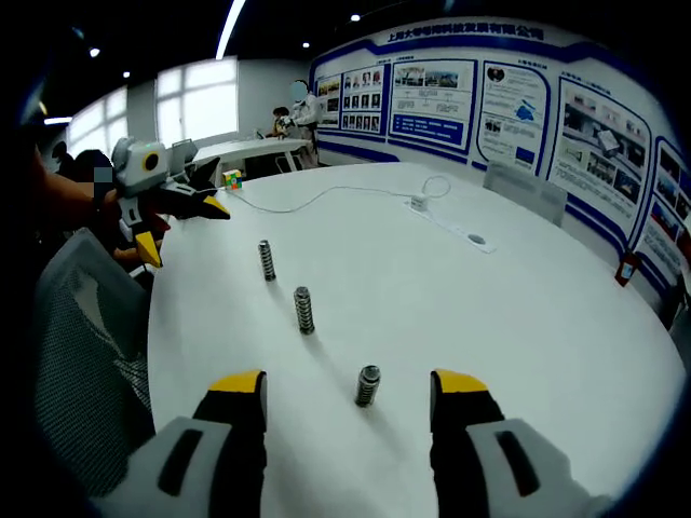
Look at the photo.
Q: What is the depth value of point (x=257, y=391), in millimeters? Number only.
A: 79
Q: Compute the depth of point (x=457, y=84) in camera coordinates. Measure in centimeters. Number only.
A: 144.3
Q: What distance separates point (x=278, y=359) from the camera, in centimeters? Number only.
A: 20.5
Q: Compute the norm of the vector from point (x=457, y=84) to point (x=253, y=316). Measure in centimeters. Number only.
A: 241.0
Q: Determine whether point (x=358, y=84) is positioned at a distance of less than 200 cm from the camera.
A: Nope.
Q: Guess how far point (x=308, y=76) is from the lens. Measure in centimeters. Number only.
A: 320.5
